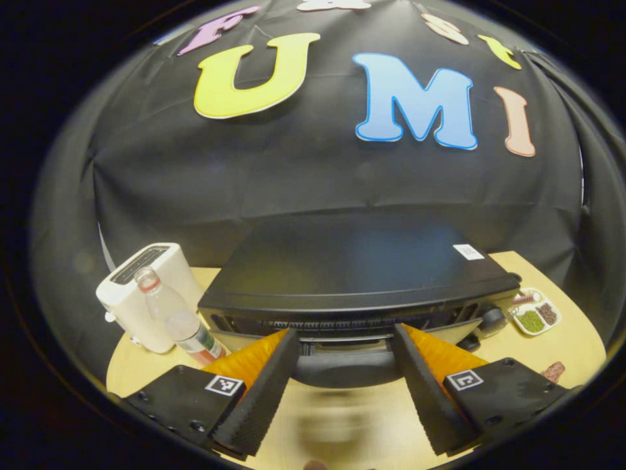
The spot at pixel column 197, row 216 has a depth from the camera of 50 cm.
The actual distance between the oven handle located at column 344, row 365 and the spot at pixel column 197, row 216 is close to 53 cm.
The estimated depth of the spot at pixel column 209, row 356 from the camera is 23 cm.
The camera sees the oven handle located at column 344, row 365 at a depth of 13 cm.
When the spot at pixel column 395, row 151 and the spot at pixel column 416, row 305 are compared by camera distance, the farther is the spot at pixel column 395, row 151.
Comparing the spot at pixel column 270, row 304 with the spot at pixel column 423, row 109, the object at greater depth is the spot at pixel column 423, row 109.
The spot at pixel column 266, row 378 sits 8 cm from the camera.
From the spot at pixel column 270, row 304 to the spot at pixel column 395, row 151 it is 44 cm.
